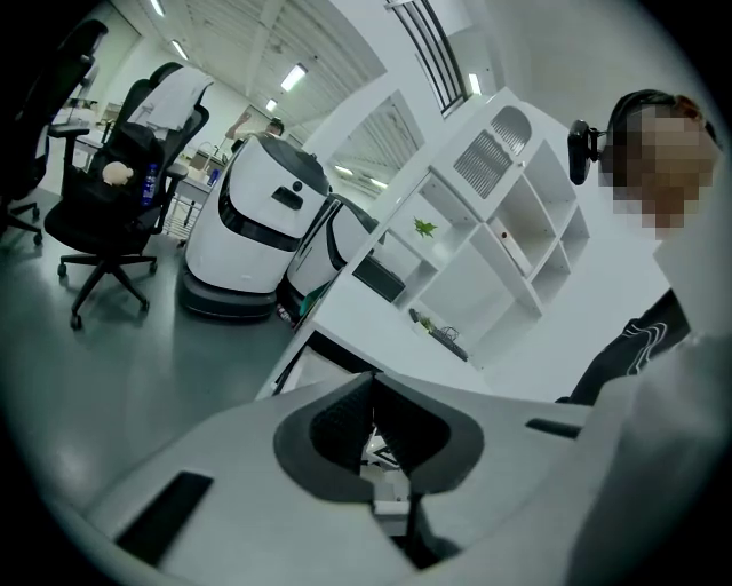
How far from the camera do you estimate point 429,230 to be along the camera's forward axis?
614 mm

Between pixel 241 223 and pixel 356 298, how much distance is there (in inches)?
26.72

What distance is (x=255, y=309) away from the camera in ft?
3.29

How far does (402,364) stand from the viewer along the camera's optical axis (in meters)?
0.38

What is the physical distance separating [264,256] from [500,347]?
1471 mm

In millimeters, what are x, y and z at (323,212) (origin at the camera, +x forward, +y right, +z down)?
(1295, -357, -633)

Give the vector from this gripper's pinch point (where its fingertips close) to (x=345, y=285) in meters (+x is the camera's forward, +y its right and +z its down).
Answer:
(0.446, -0.078, -0.071)

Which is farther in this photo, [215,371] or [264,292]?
[264,292]

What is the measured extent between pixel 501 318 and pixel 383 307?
89.6 centimetres

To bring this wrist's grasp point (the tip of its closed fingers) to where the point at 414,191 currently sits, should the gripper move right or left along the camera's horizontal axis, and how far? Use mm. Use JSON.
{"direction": "right", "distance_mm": 156}

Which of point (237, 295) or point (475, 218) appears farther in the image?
point (237, 295)

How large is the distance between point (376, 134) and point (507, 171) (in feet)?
10.27

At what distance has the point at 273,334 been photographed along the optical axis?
3.651 ft

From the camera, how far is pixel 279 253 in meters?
0.93

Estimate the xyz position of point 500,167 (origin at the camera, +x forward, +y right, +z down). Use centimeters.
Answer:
(48.8, 52.1, -48.4)

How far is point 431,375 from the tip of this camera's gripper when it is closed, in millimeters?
407

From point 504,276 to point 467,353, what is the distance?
1.805ft

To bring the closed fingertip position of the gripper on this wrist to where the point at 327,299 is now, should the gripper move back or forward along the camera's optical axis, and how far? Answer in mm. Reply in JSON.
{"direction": "forward", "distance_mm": 292}

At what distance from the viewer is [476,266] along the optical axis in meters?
1.18

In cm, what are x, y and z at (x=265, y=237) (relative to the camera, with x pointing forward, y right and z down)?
(80.8, -53.3, -28.0)

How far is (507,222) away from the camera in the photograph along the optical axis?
0.78m

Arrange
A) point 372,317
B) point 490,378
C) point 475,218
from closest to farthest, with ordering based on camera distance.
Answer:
point 372,317, point 475,218, point 490,378

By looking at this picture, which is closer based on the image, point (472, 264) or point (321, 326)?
point (321, 326)

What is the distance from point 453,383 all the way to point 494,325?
29.63 inches

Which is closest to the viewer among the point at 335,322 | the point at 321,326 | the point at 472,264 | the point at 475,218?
the point at 321,326

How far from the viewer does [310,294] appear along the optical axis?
49.92 inches

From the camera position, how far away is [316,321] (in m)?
0.31
